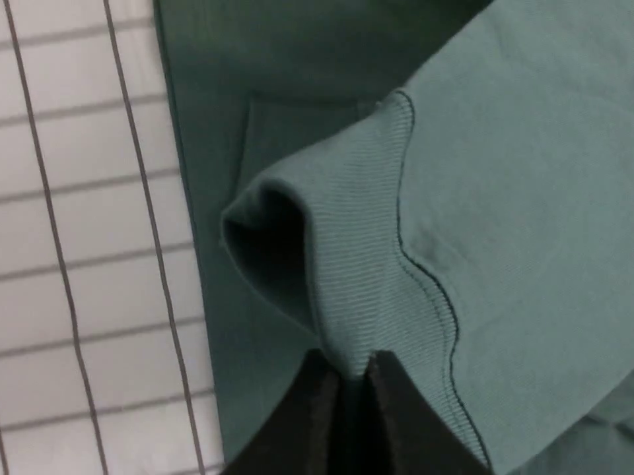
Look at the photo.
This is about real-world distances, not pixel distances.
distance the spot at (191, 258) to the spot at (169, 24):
4.7 inches
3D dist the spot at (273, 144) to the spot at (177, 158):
2.0 inches
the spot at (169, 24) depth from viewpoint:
12.1 inches
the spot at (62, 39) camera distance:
12.0 inches
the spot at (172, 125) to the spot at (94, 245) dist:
2.8 inches
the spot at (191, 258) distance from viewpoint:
12.2 inches
